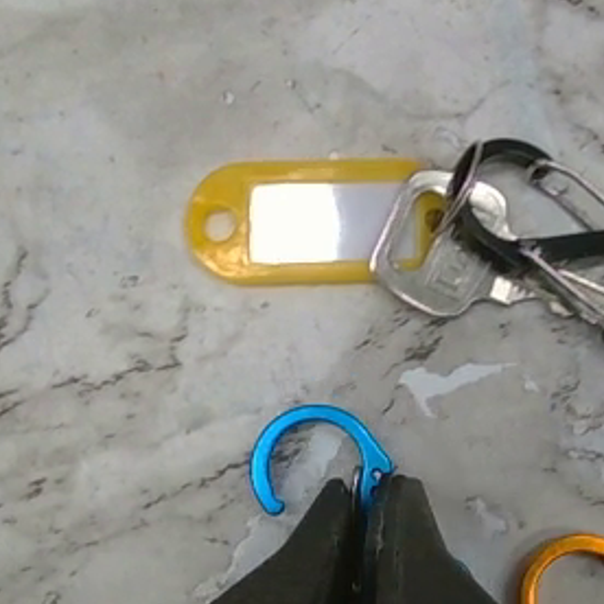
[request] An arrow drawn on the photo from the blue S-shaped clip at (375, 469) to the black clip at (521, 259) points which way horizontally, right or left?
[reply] Right
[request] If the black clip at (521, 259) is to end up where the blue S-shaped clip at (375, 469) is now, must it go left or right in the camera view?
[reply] Left
